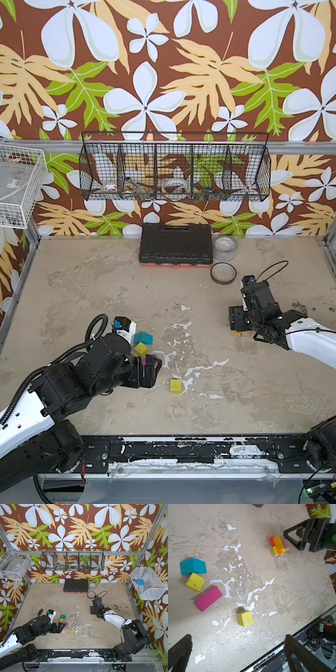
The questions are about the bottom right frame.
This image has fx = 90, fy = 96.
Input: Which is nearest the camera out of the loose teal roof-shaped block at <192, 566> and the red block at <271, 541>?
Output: the loose teal roof-shaped block
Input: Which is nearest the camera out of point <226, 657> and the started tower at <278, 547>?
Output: point <226, 657>
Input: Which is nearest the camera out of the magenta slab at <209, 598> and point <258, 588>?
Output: the magenta slab at <209, 598>
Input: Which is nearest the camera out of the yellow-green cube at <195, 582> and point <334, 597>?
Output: the yellow-green cube at <195, 582>
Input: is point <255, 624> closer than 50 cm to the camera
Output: yes
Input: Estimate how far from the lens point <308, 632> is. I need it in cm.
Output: 39.7 cm
